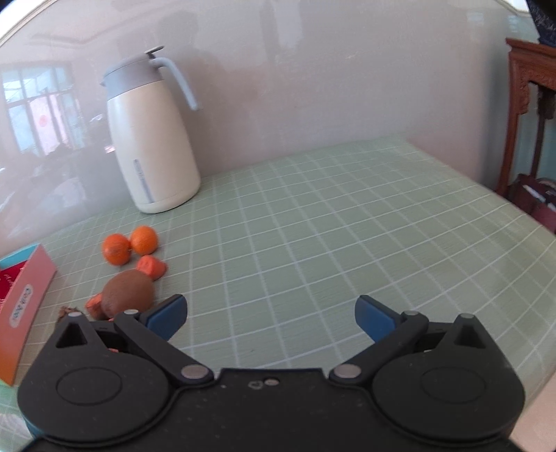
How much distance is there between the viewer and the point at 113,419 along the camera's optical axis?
0.114ft

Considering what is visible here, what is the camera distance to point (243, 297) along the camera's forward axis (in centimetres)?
23.3

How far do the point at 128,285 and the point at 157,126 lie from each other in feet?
0.810

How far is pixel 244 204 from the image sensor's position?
372 millimetres

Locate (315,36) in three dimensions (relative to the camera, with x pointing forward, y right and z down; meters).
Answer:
(0.394, 0.084, -0.395)

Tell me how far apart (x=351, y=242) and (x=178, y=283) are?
0.621ft

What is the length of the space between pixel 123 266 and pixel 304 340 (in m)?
0.252

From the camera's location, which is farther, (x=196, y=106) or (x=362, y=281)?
(x=196, y=106)

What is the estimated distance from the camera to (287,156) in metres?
0.493

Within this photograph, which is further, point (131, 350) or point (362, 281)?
point (362, 281)

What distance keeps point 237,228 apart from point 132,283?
0.150 meters

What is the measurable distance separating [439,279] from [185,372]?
0.750 feet

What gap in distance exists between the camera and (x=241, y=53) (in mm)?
392

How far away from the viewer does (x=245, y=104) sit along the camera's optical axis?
1.472 ft

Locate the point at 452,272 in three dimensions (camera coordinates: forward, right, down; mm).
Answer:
(203, 172, 34)

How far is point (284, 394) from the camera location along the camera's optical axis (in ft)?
0.162

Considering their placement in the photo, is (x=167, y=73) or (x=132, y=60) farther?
(x=167, y=73)

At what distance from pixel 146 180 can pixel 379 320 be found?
378mm

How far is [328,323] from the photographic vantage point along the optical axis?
19.4cm

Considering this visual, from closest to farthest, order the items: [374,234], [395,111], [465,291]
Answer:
[465,291], [374,234], [395,111]

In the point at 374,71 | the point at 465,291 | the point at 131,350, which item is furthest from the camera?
the point at 374,71

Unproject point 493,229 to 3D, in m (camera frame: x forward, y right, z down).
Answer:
(0.229, 0.269, -0.008)

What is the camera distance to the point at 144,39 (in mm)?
331
